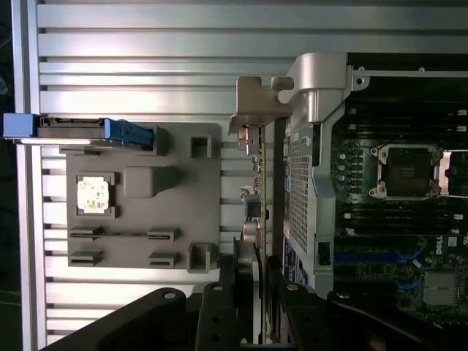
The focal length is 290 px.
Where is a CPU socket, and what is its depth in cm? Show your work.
Pixel: (406, 167)
Opposite edges: (377, 171), (438, 173)
Span in the image = sqrt((438 - 377)^2 + (173 - 171)^2) = 61 px
Real span ≈ 8.2 cm
Depth = focal length * real span / span in the image = 290 * 8.2 / 61 = 39.0 cm
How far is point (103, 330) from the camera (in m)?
0.08
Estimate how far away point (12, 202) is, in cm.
128.1
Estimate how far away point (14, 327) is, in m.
1.33
